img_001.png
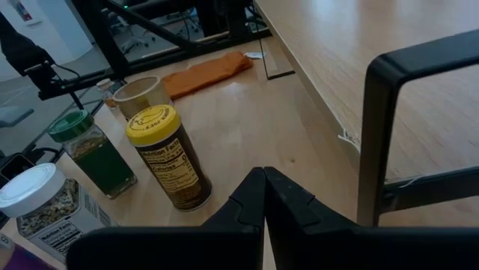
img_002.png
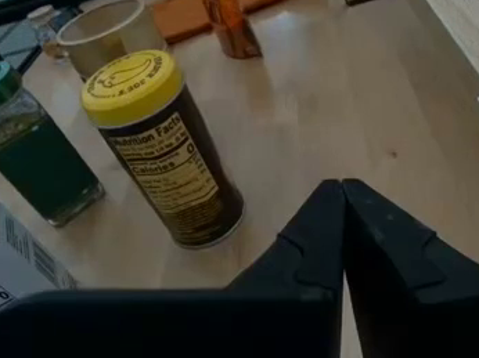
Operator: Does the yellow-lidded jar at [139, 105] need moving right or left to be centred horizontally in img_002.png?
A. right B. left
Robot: A
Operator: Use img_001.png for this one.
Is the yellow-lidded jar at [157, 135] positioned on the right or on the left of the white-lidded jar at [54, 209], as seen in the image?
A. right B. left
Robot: A
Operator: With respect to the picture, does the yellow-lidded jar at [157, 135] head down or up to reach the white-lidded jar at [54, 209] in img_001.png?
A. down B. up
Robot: A
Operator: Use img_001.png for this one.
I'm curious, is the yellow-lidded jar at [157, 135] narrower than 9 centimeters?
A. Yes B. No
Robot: A
